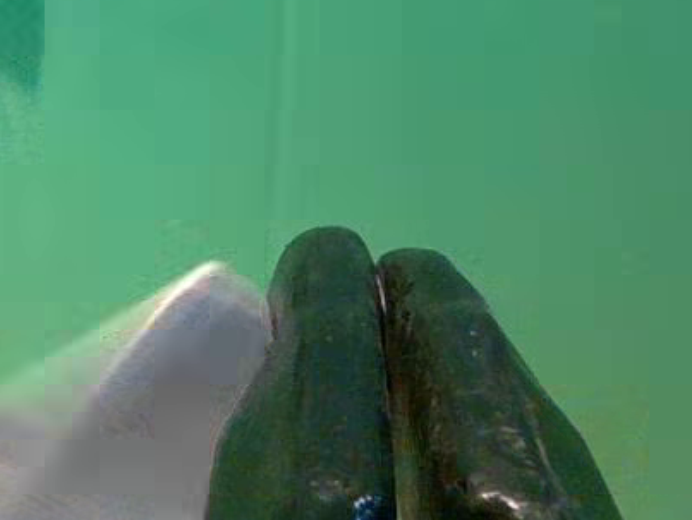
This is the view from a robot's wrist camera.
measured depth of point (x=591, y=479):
6 cm.
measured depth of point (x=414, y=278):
8 cm.
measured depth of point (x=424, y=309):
8 cm.
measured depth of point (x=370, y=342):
7 cm.
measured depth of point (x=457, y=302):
8 cm.
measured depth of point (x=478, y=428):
6 cm.
